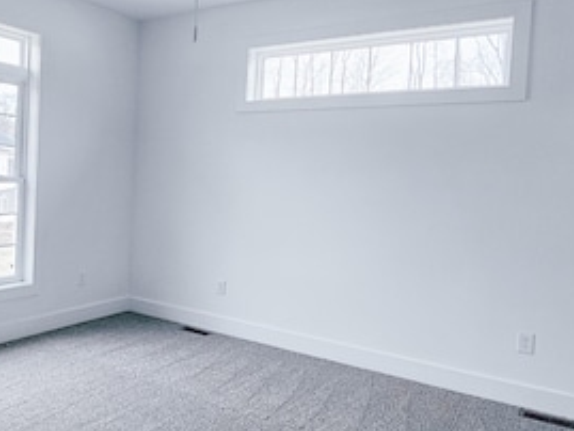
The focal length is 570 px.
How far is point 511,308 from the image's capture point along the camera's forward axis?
3.88 metres

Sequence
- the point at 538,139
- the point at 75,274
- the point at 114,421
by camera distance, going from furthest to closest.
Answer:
the point at 75,274, the point at 538,139, the point at 114,421

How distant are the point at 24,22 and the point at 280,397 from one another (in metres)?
3.09

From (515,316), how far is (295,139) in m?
1.79

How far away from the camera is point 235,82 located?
15.1ft

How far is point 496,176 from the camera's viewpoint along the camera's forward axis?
12.7 feet

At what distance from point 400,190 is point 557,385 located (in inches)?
55.1

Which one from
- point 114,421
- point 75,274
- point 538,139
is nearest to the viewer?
point 114,421

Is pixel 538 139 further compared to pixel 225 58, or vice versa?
pixel 225 58

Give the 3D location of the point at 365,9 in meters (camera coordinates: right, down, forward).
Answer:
(0.49, -1.42, 4.16)

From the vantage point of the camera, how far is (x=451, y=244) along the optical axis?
158 inches

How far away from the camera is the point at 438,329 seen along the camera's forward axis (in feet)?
13.3

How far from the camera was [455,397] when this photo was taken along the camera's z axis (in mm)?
3868

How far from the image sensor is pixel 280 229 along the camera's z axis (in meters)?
4.49

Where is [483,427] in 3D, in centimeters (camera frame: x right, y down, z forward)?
(97, 112, 345)

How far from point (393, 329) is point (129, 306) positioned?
7.59 ft

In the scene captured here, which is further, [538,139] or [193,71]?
[193,71]

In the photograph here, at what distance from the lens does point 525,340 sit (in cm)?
385

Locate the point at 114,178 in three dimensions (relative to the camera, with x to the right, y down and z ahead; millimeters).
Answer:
(-1528, -330, 4829)

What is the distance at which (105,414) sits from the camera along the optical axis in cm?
293

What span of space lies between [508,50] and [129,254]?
329cm

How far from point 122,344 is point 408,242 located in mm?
2114
